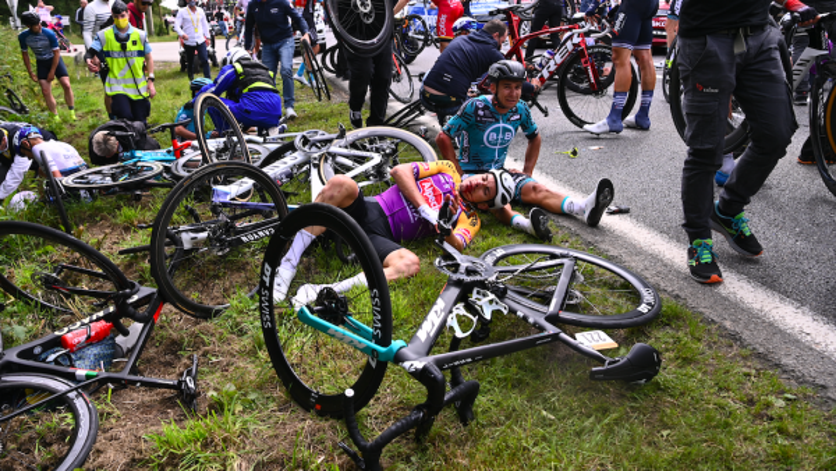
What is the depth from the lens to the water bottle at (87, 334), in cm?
270.5
